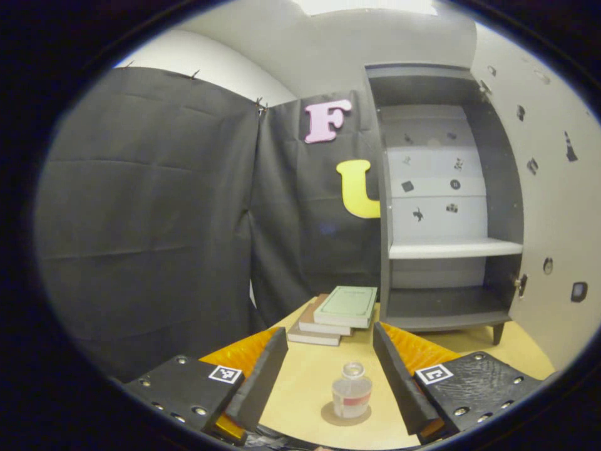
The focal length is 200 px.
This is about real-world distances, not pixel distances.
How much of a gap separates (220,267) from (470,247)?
3.353ft

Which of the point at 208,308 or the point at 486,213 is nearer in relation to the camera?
the point at 486,213

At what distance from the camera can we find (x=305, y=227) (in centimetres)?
102.5

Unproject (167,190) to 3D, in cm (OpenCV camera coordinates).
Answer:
(-61.1, -17.9, 75.3)

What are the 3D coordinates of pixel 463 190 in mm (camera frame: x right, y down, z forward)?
(577, -150, 533)

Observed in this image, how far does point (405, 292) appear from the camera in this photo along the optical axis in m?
0.604

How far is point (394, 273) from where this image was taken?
66.2 centimetres

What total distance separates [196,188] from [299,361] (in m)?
0.918

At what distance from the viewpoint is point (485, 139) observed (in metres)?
0.392

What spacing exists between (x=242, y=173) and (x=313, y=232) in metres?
0.565

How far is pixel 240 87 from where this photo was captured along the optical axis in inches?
58.44

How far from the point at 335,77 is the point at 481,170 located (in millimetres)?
2492

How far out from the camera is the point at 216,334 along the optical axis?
0.846 metres

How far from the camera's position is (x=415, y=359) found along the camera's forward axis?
7.5 centimetres

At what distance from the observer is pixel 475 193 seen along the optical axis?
1.668 ft

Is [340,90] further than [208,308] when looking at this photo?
Yes

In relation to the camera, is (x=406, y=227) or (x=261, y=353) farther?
(x=406, y=227)

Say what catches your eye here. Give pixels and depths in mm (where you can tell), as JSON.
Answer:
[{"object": "coaster", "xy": [331, 416]}, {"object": "open cabinet", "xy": [450, 207], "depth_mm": 564}, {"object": "bottle", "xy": [351, 393]}, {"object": "table", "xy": [306, 382]}]
